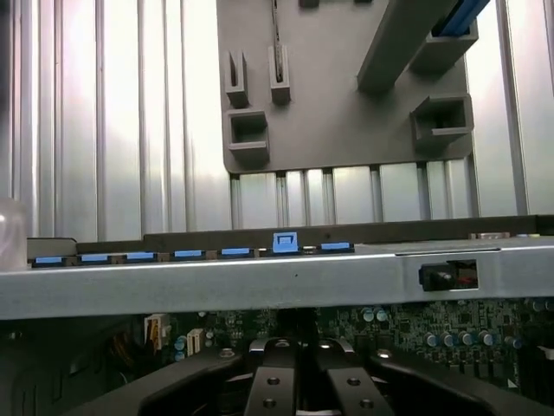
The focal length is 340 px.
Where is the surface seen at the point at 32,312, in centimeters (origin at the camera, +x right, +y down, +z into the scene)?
(-8.9, 3.6, 12.2)

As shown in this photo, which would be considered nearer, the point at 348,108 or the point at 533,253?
the point at 533,253

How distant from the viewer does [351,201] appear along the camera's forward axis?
11.46 inches

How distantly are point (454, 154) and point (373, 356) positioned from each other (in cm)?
24.0

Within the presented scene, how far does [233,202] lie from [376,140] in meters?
0.134

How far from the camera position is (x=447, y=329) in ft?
0.847

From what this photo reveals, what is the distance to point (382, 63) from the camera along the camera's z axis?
0.820 ft

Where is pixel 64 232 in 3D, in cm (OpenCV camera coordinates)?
(-18.8, 1.8, 29.9)

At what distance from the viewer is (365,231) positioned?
0.271 meters

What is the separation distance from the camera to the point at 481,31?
29.8cm

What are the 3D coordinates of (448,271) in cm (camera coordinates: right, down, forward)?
(5.9, 2.0, 11.7)

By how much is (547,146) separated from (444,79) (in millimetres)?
103

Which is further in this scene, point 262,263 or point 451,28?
point 451,28

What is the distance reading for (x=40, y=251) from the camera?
0.819 ft

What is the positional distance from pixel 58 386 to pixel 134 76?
25.8 cm

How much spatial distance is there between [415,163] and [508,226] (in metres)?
0.086

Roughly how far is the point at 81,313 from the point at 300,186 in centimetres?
20.4

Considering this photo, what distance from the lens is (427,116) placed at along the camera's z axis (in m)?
0.277

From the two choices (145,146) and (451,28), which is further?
(145,146)

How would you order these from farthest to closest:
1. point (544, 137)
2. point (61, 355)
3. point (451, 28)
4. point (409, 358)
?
1. point (544, 137)
2. point (451, 28)
3. point (61, 355)
4. point (409, 358)

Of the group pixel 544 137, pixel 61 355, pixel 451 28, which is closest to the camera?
pixel 61 355

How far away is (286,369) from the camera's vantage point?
9.2 cm

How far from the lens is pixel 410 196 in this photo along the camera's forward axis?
0.289 m
